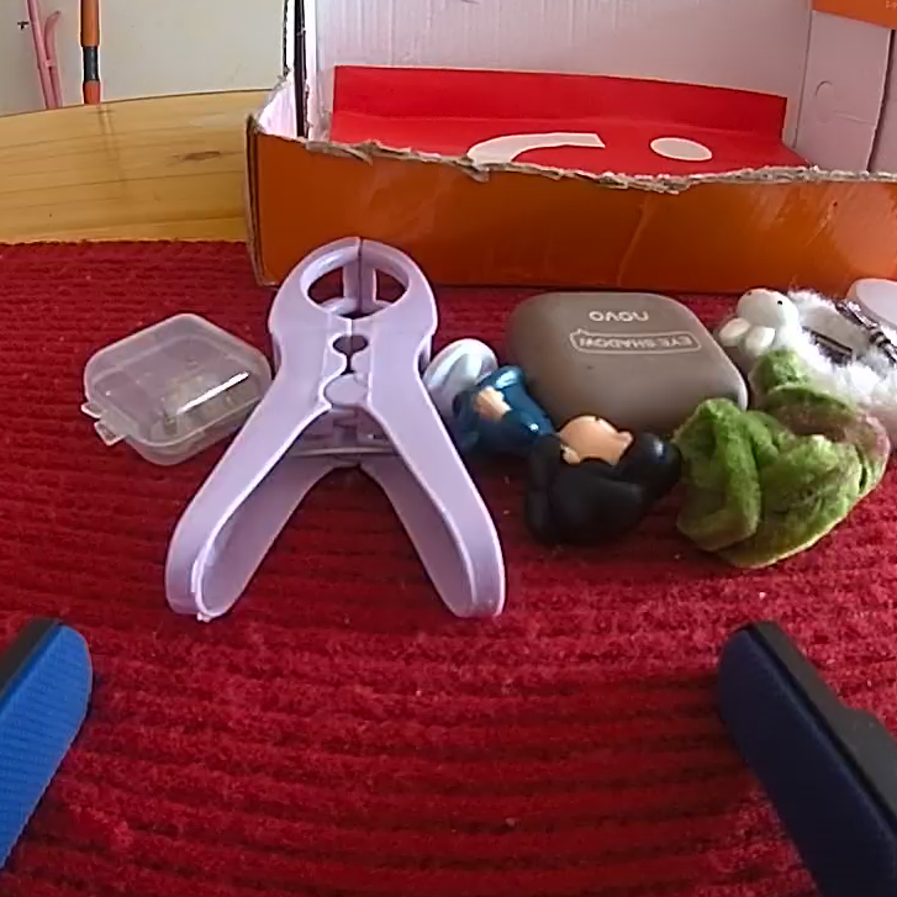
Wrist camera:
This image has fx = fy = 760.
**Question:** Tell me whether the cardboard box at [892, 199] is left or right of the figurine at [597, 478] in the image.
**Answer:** right

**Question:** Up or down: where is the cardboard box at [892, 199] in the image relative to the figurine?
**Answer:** up

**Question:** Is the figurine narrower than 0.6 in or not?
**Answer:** no

